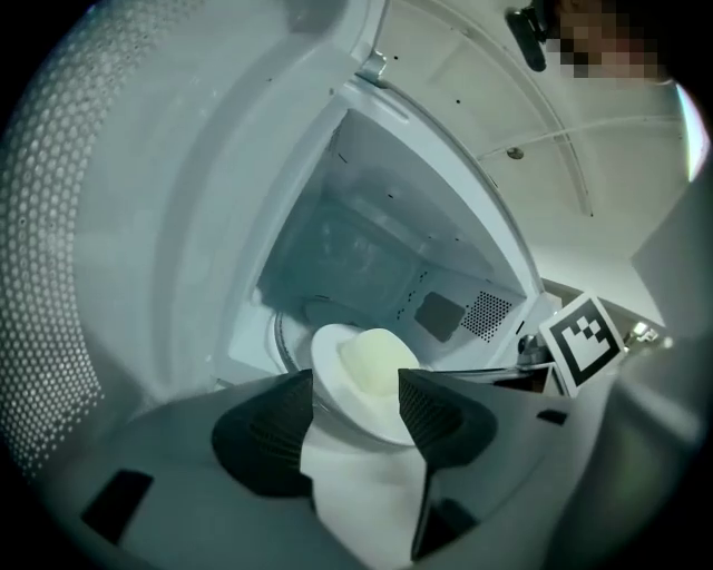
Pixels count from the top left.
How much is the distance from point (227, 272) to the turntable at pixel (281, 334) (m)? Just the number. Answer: 0.094
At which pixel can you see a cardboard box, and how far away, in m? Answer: no cardboard box in view
